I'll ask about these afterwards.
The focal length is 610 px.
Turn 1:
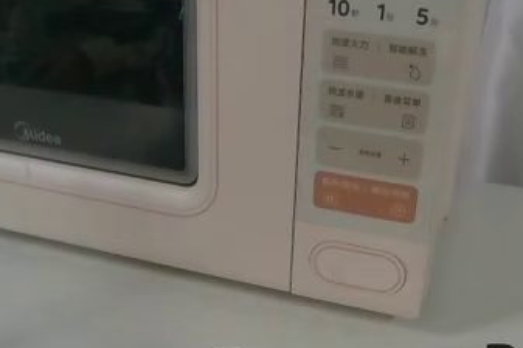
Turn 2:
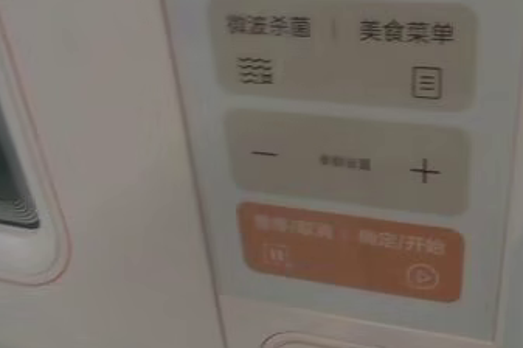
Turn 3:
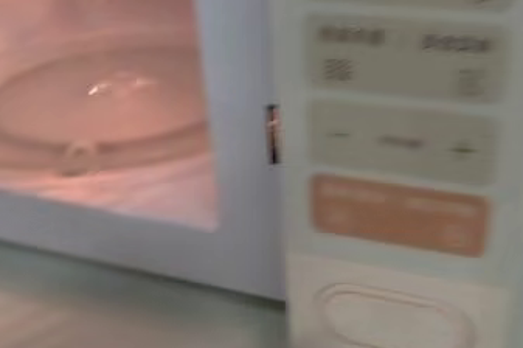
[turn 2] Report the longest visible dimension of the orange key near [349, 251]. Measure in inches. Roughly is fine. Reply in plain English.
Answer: The span of the orange key near [349, 251] along its longest direction is 2 inches.
